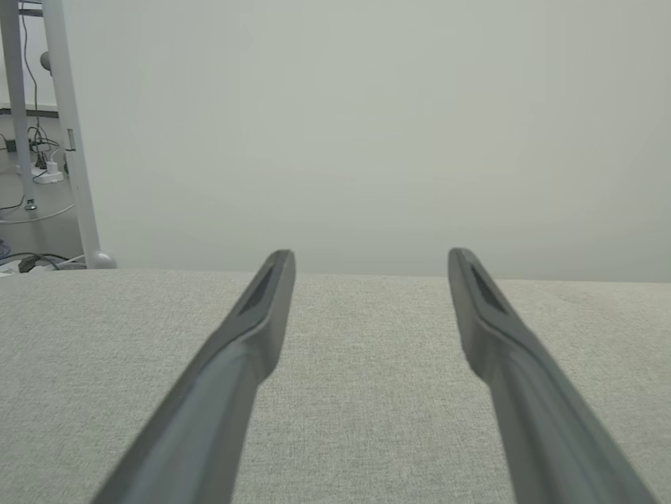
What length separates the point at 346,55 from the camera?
559 millimetres

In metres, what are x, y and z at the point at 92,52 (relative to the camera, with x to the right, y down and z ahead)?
(-0.349, -0.287, 0.549)

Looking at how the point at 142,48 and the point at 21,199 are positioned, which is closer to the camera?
the point at 142,48

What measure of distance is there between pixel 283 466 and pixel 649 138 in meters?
0.77

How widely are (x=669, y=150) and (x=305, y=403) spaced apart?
0.77 meters

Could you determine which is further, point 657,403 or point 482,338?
point 657,403

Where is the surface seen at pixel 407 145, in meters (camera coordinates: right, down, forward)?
(0.118, -0.176, 0.626)

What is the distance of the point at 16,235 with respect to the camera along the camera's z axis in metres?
1.27

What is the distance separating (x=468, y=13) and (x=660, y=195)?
0.51 m

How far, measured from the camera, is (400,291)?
452mm

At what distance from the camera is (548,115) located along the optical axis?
23.98 inches

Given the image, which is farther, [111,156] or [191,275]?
[111,156]

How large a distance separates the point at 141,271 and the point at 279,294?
0.42 metres

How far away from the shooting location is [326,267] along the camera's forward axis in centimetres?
73.2

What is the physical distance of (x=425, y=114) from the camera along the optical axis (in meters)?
0.60

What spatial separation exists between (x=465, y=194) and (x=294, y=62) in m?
0.36

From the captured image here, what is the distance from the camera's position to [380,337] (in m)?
0.36

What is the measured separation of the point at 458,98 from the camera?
0.59 metres

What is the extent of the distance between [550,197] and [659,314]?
11.47 inches

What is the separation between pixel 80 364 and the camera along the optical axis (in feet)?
1.01

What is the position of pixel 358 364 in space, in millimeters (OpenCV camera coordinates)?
(19, 92, 325)

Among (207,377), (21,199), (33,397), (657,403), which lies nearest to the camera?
(207,377)

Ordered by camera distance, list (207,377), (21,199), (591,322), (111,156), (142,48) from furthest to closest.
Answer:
(21,199) → (111,156) → (142,48) → (591,322) → (207,377)
